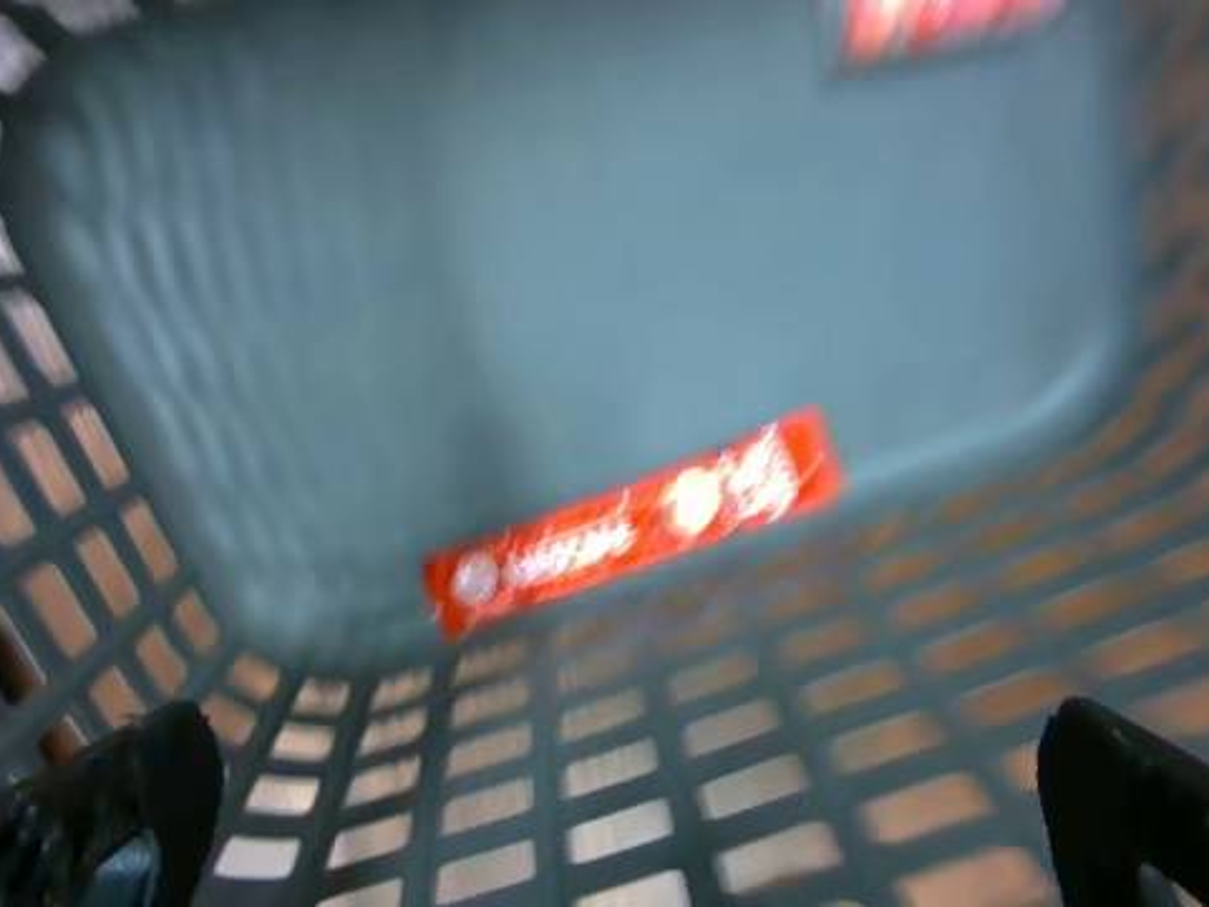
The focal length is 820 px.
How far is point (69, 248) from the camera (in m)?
0.256
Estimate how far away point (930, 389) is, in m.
0.298
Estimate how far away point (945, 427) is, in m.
0.304
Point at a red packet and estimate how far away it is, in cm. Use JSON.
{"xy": [756, 482], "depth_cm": 30.7}
